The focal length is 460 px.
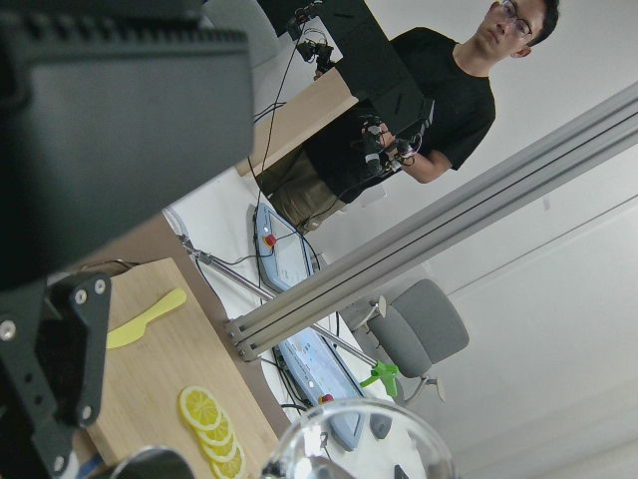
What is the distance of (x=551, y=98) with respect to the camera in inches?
89.01

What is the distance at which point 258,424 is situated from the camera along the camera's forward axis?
0.64 meters

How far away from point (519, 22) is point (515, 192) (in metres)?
1.06

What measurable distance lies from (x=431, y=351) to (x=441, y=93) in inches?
56.88

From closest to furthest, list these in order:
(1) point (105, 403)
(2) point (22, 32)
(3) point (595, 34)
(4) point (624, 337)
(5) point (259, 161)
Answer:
(2) point (22, 32), (1) point (105, 403), (5) point (259, 161), (3) point (595, 34), (4) point (624, 337)

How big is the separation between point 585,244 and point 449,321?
782 mm

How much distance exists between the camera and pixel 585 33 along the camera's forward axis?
7.145 feet

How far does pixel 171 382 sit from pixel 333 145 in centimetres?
119.8

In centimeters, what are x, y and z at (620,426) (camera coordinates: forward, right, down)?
(216.7, 142.0, 89.2)

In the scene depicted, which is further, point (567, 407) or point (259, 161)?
point (567, 407)

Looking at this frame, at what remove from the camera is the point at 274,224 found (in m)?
1.29

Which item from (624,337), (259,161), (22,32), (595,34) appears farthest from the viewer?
(624,337)

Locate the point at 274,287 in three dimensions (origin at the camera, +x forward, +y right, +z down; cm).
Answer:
(111.3, -11.0, 12.1)

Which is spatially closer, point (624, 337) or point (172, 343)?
point (172, 343)

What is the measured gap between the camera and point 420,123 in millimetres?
1203

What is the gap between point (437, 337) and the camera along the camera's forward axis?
2.44 meters

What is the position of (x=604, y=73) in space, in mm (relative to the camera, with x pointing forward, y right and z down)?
(2179, 1350, -781)

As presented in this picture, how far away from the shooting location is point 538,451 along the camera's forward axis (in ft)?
7.54

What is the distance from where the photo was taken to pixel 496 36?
1.42 meters

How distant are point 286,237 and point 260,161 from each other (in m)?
0.23

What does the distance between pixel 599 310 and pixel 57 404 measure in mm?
2687

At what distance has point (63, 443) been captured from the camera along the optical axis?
162 millimetres
